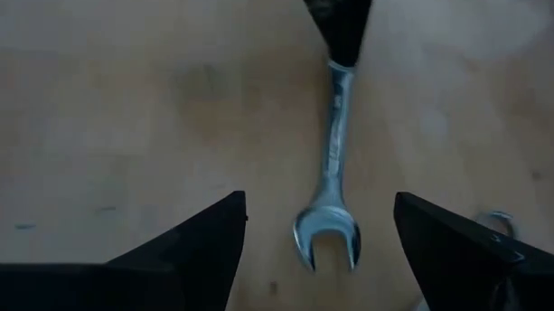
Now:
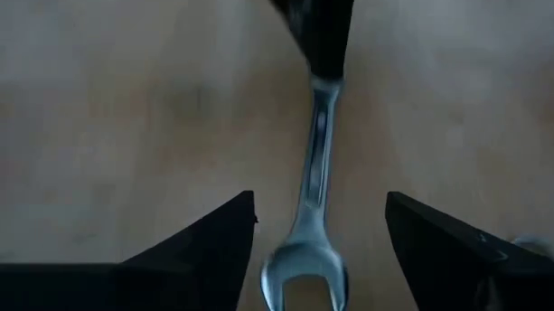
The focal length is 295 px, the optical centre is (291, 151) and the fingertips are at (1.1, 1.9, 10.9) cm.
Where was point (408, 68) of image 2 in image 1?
[399, 58]
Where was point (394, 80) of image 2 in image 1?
[388, 69]
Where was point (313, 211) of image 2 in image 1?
[332, 181]
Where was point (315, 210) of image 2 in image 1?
[333, 180]
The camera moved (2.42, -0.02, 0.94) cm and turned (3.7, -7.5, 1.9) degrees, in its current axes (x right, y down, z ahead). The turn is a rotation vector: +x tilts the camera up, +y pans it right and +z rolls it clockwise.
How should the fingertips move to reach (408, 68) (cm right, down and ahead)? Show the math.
Match in image 1: (399, 58)
Lens distortion: small
With the camera's turn undone = (399, 58) rotated by (-3.7, 7.5, -1.9) degrees = (440, 70)
Shift in x = 440 - 408 = 32 px
Pixels from centre = 440 - 291 = 149 px
Depth = (focal length * move right - pixels from centre * move ahead) / shift = (295 * 2.42 - 149 * 0.94) / 32 = (713.9 - 140.06) / 32 = 573.84 / 32 = 17.9 cm
Right of the camera = (x - centre x) * depth / focal length = (408 - 291) * 17.9 / 295 = 7.1 cm
Down from the camera = (y - centre y) * depth / focal length = (68 - 151) * 17.9 / 295 = -5.0 cm
Offset = (right, down, depth) - fingertips = (7.1, -5.0, 17.9) - (1.1, 1.9, 10.9) = (6.0, -6.9, 7.0) cm
Is that point where the fingertips would close? no
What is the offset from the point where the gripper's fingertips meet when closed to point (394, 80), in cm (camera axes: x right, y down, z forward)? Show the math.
Match in image 1: (388, 69)
Lens distortion: small
With the camera's turn undone = (388, 69) rotated by (-3.7, 7.5, -1.9) degrees = (428, 82)
Shift in x = 428 - 394 = 34 px
Pixels from centre = 428 - 291 = 137 px
Depth = (focal length * move right - pixels from centre * move ahead) / shift = (295 * 2.42 - 137 * 0.94) / 34 = (713.9 - 128.78) / 34 = 585.12 / 34 = 17.2 cm
Right of the camera = (x - centre x) * depth / focal length = (394 - 291) * 17.2 / 295 = 6.0 cm
Down from the camera = (y - centre y) * depth / focal length = (80 - 151) * 17.2 / 295 = -4.1 cm
Offset = (right, down, depth) - fingertips = (6.0, -4.1, 17.2) - (1.1, 1.9, 10.9) = (4.9, -6.0, 6.3) cm
Is that point where the fingertips would close? no
